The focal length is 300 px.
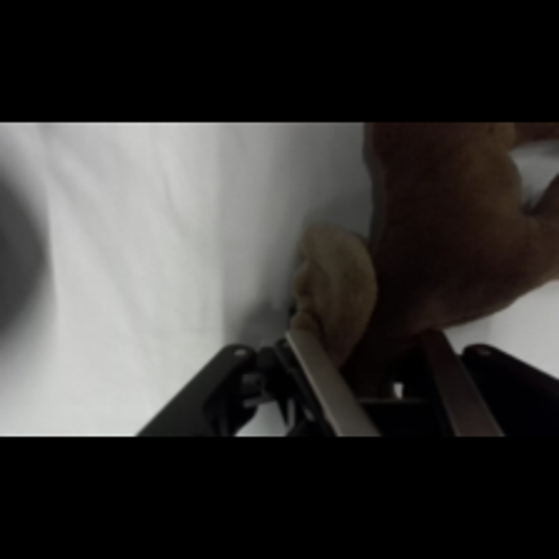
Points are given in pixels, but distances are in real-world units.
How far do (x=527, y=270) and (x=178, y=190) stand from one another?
156mm

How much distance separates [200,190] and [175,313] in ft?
0.213

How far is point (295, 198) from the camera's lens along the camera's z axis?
148mm

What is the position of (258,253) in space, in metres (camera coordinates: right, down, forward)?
(-0.011, -0.015, 0.154)

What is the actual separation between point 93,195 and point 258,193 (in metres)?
0.082

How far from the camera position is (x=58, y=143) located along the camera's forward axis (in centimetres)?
14.6

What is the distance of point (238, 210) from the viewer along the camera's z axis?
15.0 centimetres

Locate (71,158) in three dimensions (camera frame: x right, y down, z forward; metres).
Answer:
(-0.102, -0.061, 0.147)

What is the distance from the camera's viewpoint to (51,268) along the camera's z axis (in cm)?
15.8

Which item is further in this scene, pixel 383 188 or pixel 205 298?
pixel 205 298

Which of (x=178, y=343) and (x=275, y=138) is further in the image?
(x=178, y=343)

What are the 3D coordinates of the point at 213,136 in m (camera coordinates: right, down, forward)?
(-0.032, -0.070, 0.144)

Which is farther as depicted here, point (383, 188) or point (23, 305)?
point (23, 305)

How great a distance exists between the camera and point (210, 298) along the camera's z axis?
0.520ft

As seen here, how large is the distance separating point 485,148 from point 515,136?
0.031 meters

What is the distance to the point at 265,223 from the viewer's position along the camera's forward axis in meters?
0.151

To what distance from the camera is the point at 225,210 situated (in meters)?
0.150

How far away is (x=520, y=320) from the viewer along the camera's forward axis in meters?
0.156

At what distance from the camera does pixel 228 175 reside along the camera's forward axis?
14.7cm

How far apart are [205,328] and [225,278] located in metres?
0.030
